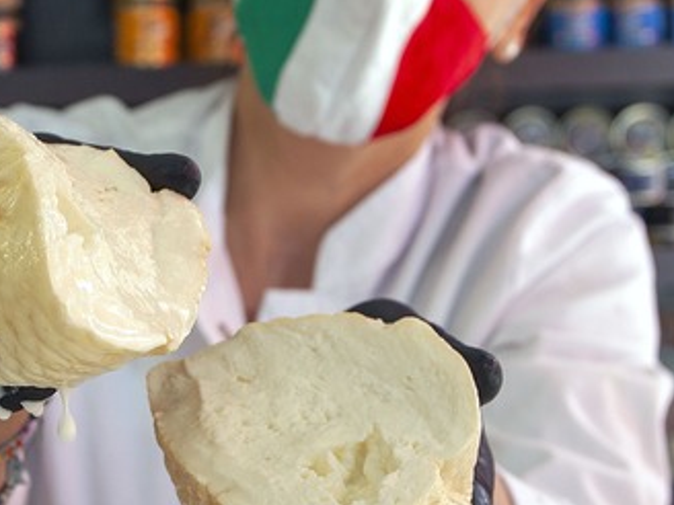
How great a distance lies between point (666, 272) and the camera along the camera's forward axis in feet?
7.25

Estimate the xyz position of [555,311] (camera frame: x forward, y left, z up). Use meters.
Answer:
(1.38, -0.19, -0.05)

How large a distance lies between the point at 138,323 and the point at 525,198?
2.45 ft

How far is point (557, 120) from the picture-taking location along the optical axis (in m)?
2.37

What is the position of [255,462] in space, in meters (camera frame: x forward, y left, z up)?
(0.86, 0.05, -0.12)

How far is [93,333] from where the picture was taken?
0.73 meters

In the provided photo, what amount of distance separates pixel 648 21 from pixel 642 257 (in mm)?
803

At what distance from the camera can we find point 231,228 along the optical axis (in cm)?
147

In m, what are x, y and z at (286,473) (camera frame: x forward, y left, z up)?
(0.86, 0.03, -0.12)

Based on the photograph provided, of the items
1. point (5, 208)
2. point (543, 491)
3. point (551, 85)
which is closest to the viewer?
point (5, 208)

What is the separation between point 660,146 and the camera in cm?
233

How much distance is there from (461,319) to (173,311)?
64cm

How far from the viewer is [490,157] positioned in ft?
5.03

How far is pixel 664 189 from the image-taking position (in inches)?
91.2

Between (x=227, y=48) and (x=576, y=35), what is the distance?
492 mm

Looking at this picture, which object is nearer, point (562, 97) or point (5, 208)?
point (5, 208)

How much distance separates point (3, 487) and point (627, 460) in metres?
0.54

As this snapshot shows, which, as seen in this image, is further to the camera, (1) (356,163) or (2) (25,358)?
(1) (356,163)

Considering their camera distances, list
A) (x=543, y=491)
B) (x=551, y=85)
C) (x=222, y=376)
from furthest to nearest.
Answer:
1. (x=551, y=85)
2. (x=543, y=491)
3. (x=222, y=376)

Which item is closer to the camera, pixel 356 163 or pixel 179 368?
pixel 179 368

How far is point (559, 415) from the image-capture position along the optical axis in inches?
51.0

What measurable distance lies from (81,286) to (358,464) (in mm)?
217

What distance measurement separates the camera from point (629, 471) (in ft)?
4.27
